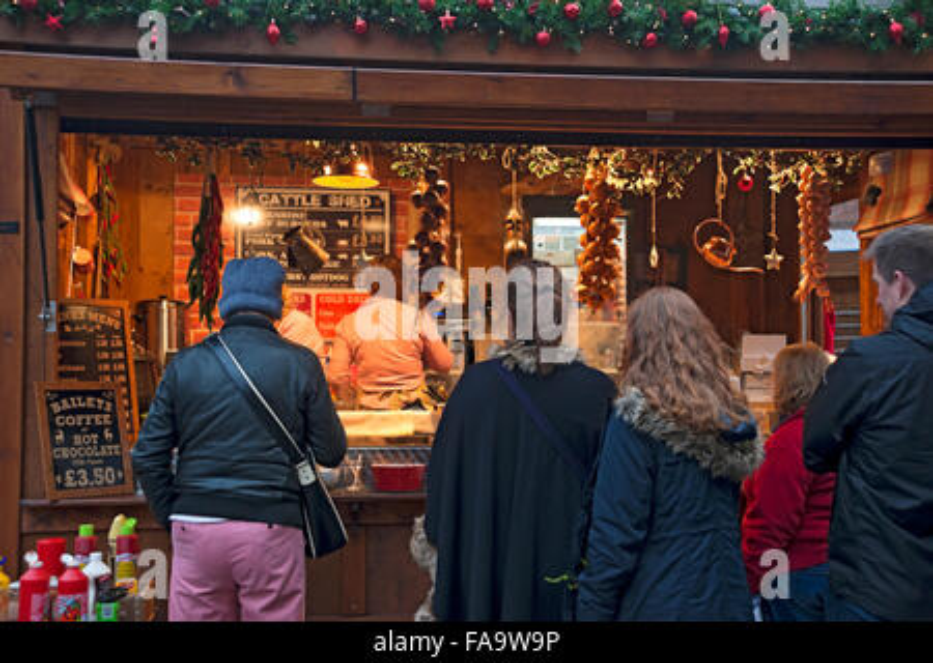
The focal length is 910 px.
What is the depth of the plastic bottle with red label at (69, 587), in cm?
343.2
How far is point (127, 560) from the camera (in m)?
3.770
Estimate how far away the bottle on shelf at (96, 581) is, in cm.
355.0
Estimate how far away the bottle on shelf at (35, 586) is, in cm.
340.2
